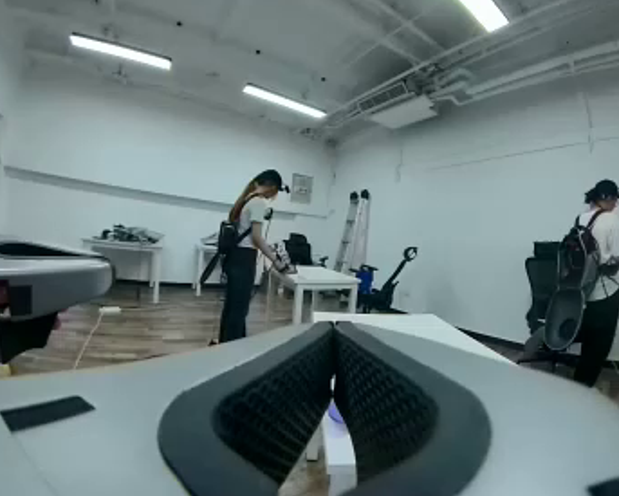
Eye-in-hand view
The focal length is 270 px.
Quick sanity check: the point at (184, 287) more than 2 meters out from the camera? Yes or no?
yes
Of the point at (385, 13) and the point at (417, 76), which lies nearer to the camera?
The point at (385, 13) sits closer.
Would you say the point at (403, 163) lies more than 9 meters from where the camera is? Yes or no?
no
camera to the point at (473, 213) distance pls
2.88 meters from the camera.
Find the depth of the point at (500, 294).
Its depth is about 2.60 meters.
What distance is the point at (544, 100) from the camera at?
Maybe 2.02 meters.
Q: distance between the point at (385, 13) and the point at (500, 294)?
Around 3.35 meters.
